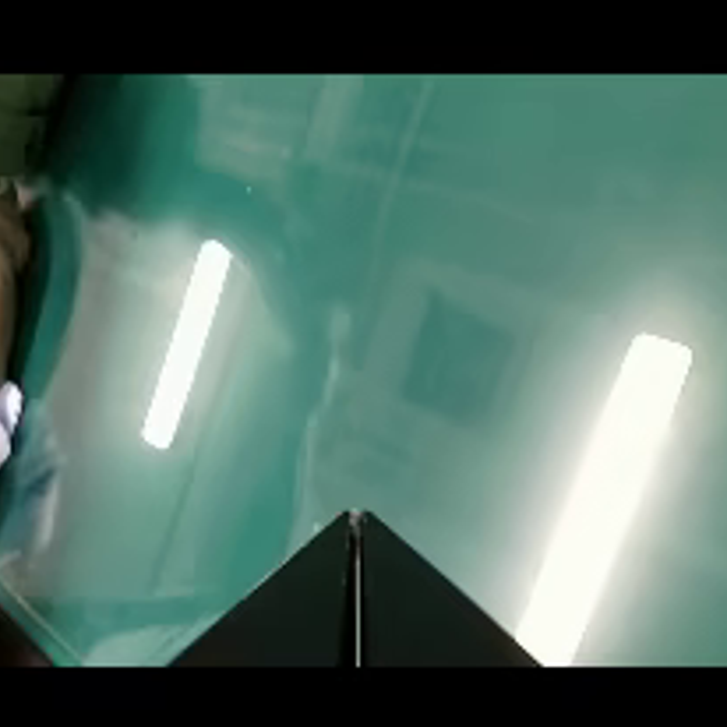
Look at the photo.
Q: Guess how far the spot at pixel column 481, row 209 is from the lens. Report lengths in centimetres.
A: about 49.2 cm
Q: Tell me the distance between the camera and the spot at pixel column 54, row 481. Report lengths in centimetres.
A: about 71.4 cm
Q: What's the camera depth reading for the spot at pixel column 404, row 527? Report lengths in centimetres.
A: about 49.5 cm
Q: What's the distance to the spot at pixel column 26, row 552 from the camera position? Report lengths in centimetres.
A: about 72.5 cm
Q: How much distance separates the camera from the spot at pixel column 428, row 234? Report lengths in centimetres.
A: about 51.2 cm
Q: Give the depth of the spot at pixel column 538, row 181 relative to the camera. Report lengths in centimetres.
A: about 47.3 cm
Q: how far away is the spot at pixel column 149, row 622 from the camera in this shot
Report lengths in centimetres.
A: about 61.8 cm
